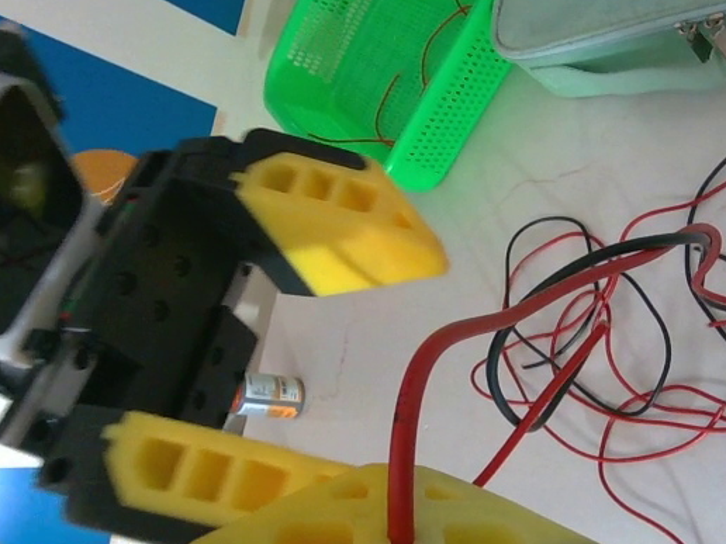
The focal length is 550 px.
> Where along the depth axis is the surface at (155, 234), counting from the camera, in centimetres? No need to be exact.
16
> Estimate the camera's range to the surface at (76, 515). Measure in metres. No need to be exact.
0.12
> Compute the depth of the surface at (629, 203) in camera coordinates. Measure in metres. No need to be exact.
0.42
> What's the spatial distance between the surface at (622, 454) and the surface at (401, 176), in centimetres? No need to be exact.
31
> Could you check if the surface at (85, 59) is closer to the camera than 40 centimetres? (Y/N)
N.
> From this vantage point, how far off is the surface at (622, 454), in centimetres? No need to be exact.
38
